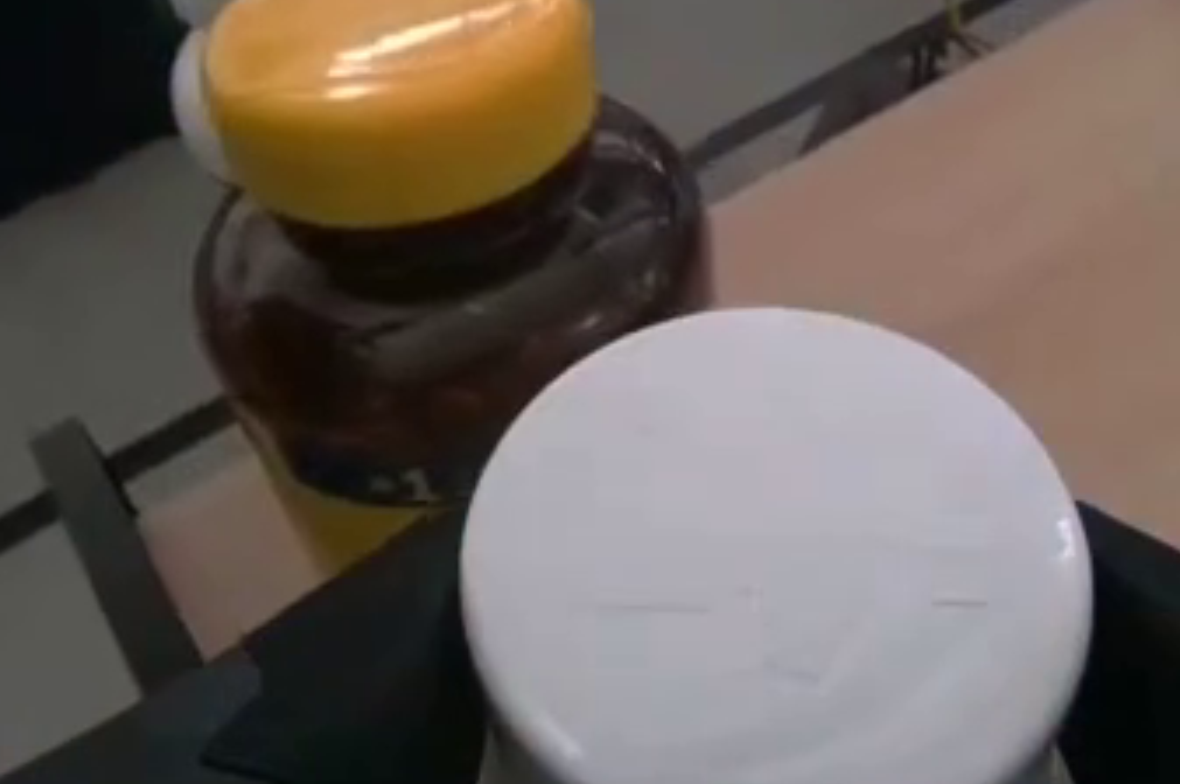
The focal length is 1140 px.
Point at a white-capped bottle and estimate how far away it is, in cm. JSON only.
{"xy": [775, 596], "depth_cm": 8.2}
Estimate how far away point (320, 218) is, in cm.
13.4
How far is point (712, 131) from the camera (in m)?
2.046
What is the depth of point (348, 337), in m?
0.144
